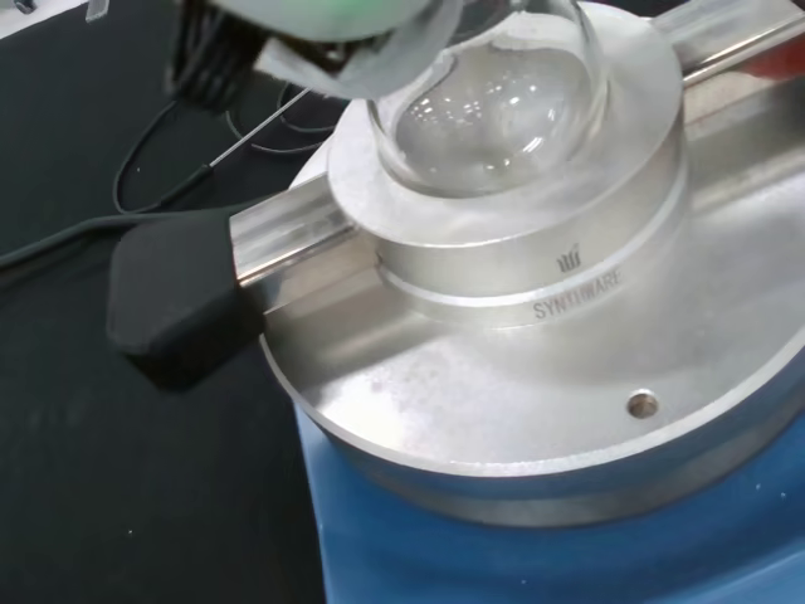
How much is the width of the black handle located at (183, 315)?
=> 3.0 cm
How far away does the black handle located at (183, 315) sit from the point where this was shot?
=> 16.8 cm
